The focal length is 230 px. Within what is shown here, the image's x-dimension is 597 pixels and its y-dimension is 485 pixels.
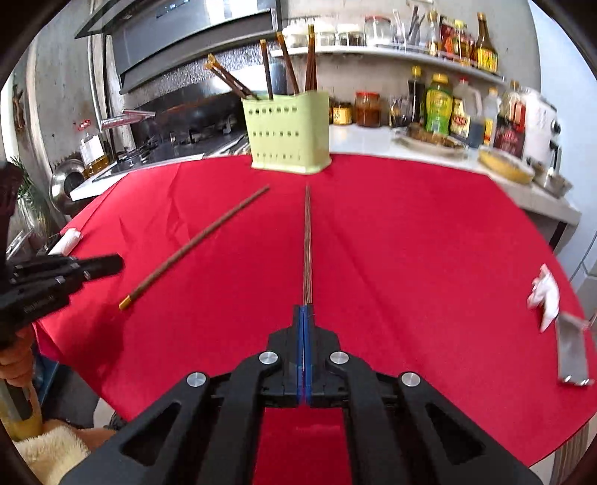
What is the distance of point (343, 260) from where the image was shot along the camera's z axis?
20.3cm

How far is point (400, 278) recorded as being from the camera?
18.2 cm

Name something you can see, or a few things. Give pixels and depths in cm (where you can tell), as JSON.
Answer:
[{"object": "crumpled tissue", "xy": [545, 295]}, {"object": "red tablecloth", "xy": [429, 243], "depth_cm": 21.3}, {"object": "pale green holder", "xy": [287, 134], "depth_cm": 33.1}, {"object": "stove", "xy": [168, 150], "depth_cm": 65.6}]

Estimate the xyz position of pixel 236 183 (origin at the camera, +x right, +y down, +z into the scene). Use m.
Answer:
(-0.107, -0.116, 0.353)

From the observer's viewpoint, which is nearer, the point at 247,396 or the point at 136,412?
the point at 247,396

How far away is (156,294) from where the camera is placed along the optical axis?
0.185m

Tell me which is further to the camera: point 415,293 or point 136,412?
point 415,293

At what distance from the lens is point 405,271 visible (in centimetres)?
18.7

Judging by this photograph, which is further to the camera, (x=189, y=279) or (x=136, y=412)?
(x=189, y=279)

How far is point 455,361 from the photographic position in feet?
0.394

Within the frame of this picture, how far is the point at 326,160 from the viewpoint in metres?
0.381

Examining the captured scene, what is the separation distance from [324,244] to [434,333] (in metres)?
0.129

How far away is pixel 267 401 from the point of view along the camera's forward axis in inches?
2.50

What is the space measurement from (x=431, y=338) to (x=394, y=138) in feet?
2.010

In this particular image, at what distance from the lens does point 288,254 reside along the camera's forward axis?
21.4cm

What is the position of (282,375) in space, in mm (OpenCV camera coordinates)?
(-7, 42, 72)

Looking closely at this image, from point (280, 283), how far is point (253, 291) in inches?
0.92

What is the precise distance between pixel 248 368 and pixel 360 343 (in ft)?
0.312
